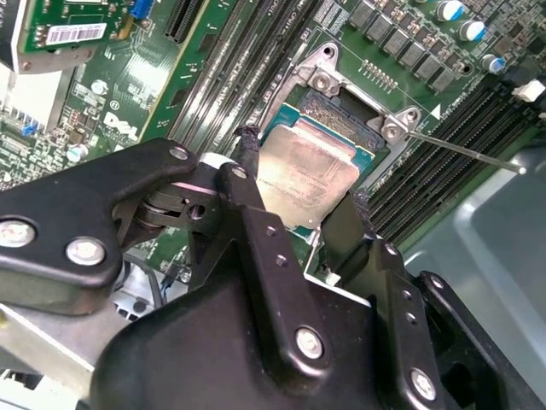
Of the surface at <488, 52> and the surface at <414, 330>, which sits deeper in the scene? the surface at <488, 52>
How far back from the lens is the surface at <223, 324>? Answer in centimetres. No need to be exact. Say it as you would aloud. six centimetres
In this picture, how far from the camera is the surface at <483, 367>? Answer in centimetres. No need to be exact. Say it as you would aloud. nine centimetres
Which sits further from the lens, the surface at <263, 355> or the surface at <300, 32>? the surface at <300, 32>
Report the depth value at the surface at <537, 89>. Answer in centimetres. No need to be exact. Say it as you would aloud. fifteen centimetres
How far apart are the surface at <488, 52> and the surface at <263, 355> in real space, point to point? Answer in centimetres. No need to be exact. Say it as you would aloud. eighteen centimetres
